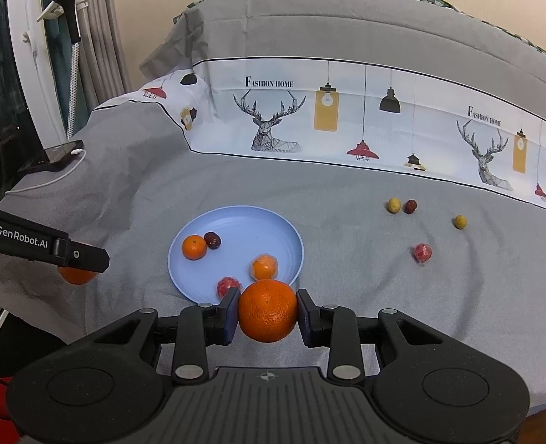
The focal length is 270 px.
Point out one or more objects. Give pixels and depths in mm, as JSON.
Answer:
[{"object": "yellow fruit", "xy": [393, 204], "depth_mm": 464}, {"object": "dark fruit", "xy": [410, 206], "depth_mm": 463}, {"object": "red wrapped fruit", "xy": [423, 252], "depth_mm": 375}]

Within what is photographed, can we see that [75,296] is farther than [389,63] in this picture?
No

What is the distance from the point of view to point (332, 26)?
0.54m

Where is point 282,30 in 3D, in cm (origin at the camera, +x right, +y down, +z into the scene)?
(2.7, -50.4, 57.1)

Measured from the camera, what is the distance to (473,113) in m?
0.54

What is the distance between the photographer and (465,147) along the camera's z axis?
572 mm

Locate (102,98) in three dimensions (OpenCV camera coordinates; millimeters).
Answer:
(-652, -483, 793)

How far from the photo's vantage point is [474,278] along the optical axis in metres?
0.34

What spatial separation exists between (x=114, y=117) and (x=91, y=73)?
51.7 cm

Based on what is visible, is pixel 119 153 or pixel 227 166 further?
pixel 227 166

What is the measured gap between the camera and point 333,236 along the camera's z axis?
433 mm

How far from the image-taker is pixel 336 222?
1.496 feet

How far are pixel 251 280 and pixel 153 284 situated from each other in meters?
0.15

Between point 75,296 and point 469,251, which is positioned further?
point 469,251

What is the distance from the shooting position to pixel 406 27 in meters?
0.49

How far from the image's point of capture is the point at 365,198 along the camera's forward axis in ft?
1.65

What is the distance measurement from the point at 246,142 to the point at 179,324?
0.63 metres

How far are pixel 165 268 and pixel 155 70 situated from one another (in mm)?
736
